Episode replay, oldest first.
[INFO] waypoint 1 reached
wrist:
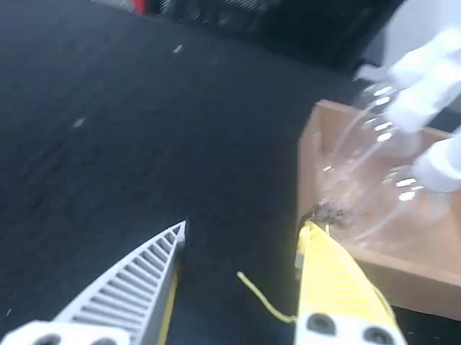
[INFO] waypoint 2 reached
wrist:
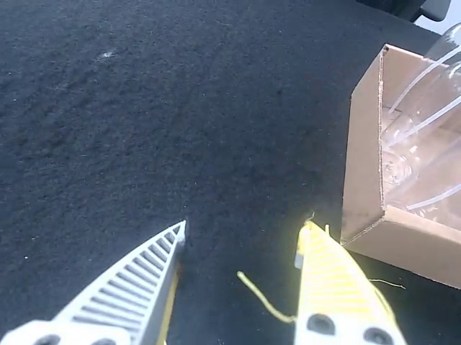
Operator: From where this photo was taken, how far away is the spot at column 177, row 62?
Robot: about 10.5 in
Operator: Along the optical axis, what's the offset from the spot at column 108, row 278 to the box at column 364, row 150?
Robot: about 4.7 in
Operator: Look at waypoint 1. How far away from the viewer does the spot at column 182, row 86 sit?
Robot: about 13.9 in
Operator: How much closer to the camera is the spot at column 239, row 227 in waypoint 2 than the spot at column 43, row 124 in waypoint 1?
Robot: 3.2 in
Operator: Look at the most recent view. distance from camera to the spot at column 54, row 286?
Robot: about 6.7 in
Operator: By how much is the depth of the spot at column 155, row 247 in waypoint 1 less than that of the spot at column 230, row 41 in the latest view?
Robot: 7.2 in
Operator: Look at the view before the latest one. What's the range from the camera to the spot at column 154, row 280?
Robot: about 3.8 in
